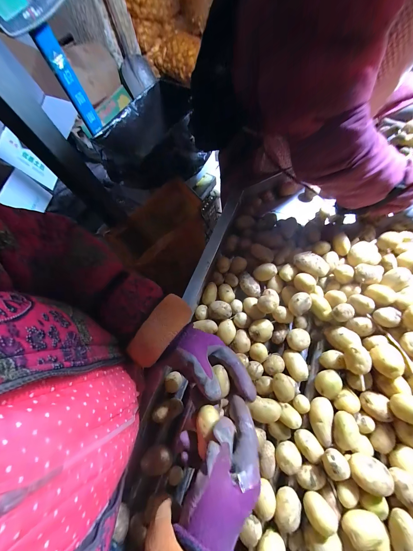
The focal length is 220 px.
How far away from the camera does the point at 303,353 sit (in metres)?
0.401

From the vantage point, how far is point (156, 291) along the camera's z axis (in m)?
0.304

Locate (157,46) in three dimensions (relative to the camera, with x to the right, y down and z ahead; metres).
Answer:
(-0.358, -1.671, 1.597)

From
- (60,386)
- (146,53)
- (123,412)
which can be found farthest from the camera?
(146,53)

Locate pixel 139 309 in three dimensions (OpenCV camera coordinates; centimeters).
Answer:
(-8.6, 4.3, 28.2)

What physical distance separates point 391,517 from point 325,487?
0.078 metres

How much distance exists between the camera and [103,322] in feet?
0.883

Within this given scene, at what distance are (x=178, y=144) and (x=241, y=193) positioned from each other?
0.471 meters

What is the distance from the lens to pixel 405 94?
0.501 m

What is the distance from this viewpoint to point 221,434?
0.239 m

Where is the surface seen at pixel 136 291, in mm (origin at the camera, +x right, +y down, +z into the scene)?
(-93, 21, 292)

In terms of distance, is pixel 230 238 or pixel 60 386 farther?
pixel 230 238

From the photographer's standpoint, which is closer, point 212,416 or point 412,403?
point 212,416

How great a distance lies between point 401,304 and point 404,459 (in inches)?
8.95

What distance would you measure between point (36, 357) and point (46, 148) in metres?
0.489

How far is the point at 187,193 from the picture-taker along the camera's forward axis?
704 millimetres

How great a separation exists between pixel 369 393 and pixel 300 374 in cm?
10.3

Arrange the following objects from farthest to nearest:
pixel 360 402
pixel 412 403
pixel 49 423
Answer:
1. pixel 360 402
2. pixel 412 403
3. pixel 49 423

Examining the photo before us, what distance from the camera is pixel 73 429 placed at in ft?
0.572

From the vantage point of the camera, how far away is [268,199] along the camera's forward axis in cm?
53.5

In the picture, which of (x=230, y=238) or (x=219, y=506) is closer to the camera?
(x=219, y=506)

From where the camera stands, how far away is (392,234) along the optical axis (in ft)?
1.467

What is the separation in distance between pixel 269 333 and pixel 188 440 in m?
0.208
